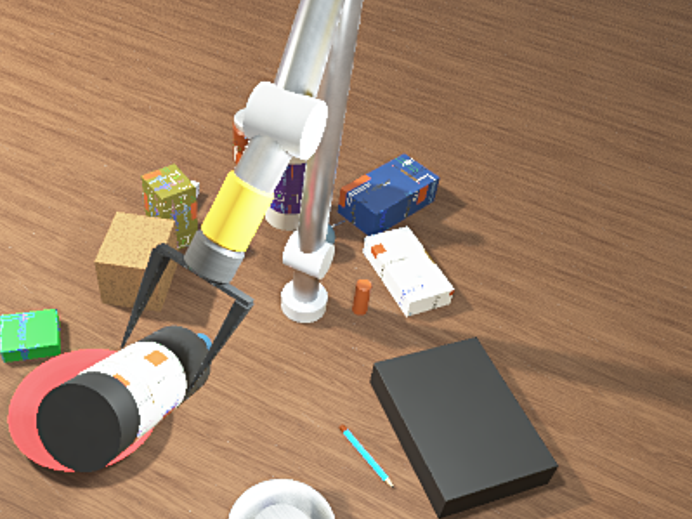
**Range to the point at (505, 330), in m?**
About 1.36 metres from the camera.

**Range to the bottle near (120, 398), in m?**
About 0.72 metres from the camera.

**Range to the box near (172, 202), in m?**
About 1.33 metres from the camera.

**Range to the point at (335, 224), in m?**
About 1.50 metres from the camera.

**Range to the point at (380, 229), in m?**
About 1.49 metres from the camera.

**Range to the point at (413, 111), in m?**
About 1.80 metres from the camera.

